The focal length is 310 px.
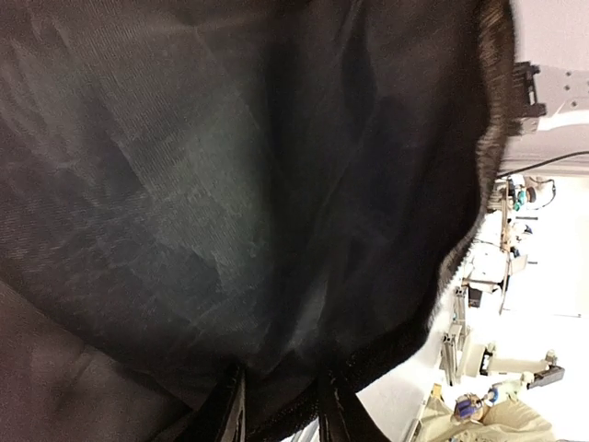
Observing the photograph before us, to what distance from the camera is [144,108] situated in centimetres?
7.6

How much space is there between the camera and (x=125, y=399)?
0.266 feet

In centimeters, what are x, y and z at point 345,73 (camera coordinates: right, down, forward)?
(2.2, -5.2, 10.7)

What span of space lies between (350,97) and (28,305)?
0.12 meters

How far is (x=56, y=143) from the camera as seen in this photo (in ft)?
0.20

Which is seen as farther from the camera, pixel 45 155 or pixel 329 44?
pixel 329 44

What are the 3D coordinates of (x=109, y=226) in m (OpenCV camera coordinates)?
(-0.048, 0.003, 0.076)

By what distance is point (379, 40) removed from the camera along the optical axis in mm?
99

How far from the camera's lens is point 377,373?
8.8 cm

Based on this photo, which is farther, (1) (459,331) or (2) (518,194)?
(2) (518,194)

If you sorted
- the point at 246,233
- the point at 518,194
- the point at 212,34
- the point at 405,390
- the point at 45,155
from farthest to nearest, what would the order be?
the point at 518,194 → the point at 405,390 → the point at 246,233 → the point at 212,34 → the point at 45,155

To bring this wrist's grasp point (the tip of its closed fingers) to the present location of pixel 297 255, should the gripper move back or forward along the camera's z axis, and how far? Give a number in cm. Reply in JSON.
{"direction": "forward", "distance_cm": 2.4}

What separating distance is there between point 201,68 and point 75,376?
101 millimetres

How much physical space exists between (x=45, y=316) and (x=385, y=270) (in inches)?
4.30

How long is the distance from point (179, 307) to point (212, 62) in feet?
0.25

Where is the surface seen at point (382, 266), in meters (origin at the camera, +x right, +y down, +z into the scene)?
(0.034, 0.018, 0.106)

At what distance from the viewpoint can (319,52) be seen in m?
0.10

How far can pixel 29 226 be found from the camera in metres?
0.06

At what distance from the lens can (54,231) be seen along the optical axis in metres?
0.07

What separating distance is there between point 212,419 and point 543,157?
710 mm

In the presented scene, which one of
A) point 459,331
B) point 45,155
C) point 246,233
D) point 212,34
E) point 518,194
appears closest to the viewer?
point 45,155

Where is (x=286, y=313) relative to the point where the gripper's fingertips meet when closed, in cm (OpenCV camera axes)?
(0.0, -1.6, 1.7)

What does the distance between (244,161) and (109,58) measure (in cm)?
5.4

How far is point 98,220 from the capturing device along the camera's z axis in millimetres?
74

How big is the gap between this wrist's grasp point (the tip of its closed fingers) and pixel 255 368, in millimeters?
12

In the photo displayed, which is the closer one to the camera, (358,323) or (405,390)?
(358,323)

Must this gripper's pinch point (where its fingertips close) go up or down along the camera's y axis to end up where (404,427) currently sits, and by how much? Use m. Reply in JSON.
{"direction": "down", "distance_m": 0.316}
